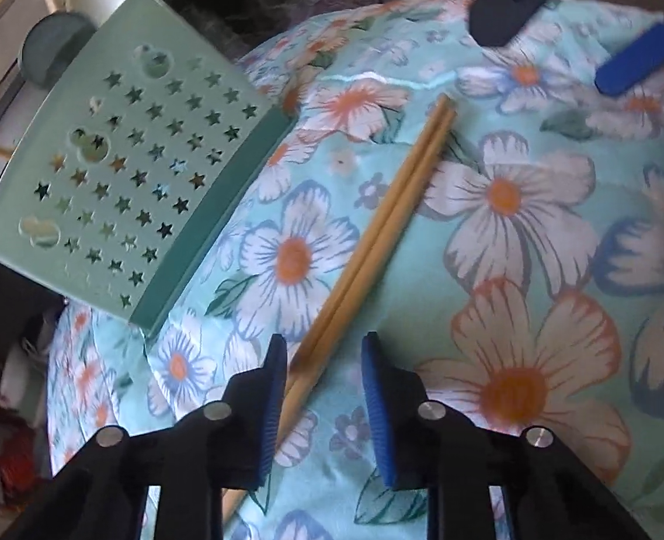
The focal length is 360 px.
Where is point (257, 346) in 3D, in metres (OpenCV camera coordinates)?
(-0.031, 0.032, 0.145)

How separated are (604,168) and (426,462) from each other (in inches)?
4.25

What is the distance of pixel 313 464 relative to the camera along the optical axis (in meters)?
0.109

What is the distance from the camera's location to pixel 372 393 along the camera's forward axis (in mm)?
92

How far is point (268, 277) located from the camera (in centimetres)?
15.7

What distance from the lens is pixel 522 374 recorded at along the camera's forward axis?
0.284ft

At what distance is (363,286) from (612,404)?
90mm

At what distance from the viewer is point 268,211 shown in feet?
0.569

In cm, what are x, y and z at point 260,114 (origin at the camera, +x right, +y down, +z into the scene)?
(-4.6, -10.0, 21.3)

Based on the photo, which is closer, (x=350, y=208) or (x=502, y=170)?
(x=502, y=170)

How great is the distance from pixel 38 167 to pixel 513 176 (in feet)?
0.746

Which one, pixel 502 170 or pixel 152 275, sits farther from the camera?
pixel 152 275

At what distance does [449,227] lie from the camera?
4.73 inches

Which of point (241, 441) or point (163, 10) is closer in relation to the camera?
point (241, 441)

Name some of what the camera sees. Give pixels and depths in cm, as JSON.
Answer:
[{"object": "flowered quilt", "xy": [528, 248], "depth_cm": 9.9}]

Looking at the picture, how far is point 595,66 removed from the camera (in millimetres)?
117

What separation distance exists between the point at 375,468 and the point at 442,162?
0.117m

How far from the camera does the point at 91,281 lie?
187 millimetres
